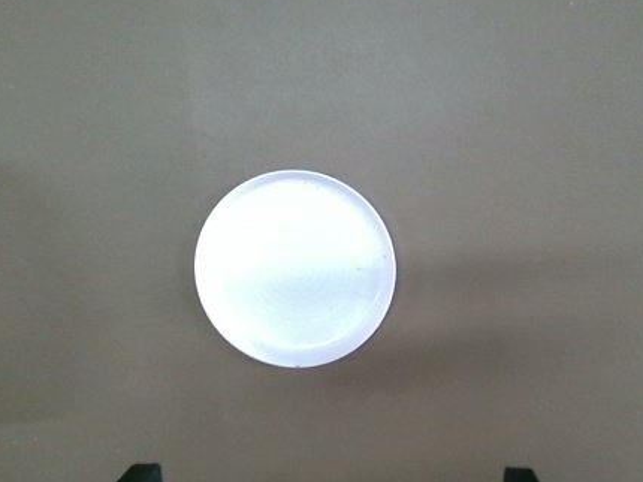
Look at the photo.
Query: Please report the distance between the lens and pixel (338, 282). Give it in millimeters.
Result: Approximately 552 millimeters.
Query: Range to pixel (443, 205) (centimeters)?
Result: Approximately 53.6 centimeters.
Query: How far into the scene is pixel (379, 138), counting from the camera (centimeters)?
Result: Approximately 53.4 centimeters.
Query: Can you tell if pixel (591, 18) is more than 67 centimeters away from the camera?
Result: No.
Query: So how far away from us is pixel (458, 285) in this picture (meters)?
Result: Approximately 0.545 meters.
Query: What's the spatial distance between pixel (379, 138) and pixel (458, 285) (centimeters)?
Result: Approximately 15.7 centimeters.
